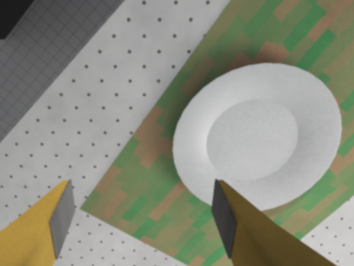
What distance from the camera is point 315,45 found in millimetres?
259

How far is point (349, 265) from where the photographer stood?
1.314ft

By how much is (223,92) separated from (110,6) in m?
0.71

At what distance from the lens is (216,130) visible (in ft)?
0.93

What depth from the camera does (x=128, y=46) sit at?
238 mm

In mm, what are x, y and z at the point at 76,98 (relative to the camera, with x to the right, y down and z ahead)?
(-112, -38, 254)

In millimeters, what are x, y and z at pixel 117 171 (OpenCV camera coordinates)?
(-75, 48, 297)

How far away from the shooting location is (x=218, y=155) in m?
0.30

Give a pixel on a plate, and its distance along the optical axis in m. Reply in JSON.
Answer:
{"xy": [258, 135], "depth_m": 0.291}

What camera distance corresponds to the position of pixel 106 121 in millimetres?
268

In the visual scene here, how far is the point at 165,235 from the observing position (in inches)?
13.64

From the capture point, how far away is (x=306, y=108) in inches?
10.89
